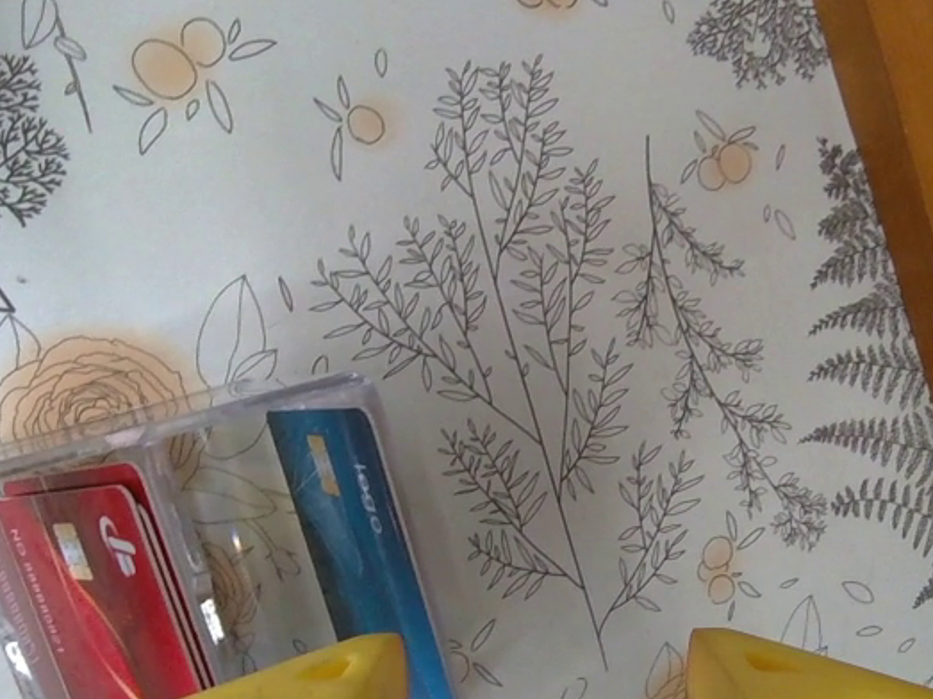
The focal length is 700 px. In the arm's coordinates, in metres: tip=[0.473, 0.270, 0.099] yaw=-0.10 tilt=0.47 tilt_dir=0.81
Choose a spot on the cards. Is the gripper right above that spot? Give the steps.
Cards: pixel (99, 587)
Spot straight below the gripper: (446, 523)
Gap right in the picture: about -0.067 m
Gap up in the picture: about 0.002 m
Picture right, in the arm's axes = (cos(yaw), sin(yaw)) = (cos(-0.10), sin(-0.10)) = (0.995, -0.100)
Picture up, in the arm's axes = (-sin(yaw), cos(yaw)) = (0.100, 0.995)
Move = gap right * picture right + gap up * picture up = -0.067 * (0.995, -0.100) + 0.002 * (0.100, 0.995) = (-0.066, 0.009) m
Goal = tip + move = (0.473, 0.270) + (-0.066, 0.009) = (0.407, 0.279) m
Length of the move = sqrt((-0.066)^2 + 0.009^2) = 0.067 m
Lined up (within 0.02 m)? 0.067 >= 0.02, so no
